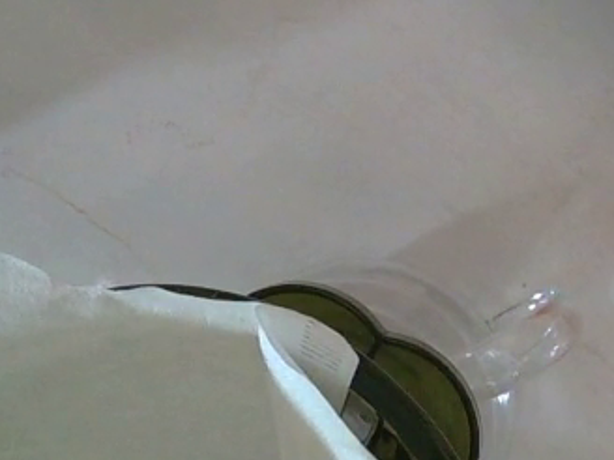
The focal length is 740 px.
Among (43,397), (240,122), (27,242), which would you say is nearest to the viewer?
(43,397)

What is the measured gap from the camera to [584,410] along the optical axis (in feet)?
0.847

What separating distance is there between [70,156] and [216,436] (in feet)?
0.661

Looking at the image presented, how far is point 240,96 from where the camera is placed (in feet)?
0.963

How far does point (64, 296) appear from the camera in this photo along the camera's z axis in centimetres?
10.0

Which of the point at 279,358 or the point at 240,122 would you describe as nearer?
the point at 279,358

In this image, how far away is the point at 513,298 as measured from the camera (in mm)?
266

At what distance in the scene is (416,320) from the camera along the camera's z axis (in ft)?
0.899

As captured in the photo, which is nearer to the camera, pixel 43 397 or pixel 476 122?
pixel 43 397

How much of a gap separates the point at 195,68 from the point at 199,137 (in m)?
0.027

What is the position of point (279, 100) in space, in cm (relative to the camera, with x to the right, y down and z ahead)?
(-1.0, -5.0, 29.0)

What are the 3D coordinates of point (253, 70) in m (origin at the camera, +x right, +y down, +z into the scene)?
(-0.020, -0.061, 0.292)

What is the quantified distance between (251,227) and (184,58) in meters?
0.071

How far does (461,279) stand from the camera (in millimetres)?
271

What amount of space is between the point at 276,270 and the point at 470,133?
3.56 inches

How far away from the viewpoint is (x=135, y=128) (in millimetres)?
304

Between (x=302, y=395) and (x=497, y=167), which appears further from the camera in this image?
(x=497, y=167)

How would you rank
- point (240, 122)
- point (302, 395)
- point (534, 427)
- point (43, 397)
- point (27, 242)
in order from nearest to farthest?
point (302, 395) → point (43, 397) → point (534, 427) → point (240, 122) → point (27, 242)

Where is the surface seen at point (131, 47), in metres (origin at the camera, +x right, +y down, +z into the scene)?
(-0.067, -0.071, 0.305)

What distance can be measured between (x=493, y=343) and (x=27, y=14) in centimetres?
22.6

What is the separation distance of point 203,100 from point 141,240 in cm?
6.0

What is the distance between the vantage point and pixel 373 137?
0.280 meters

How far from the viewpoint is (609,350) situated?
0.257m
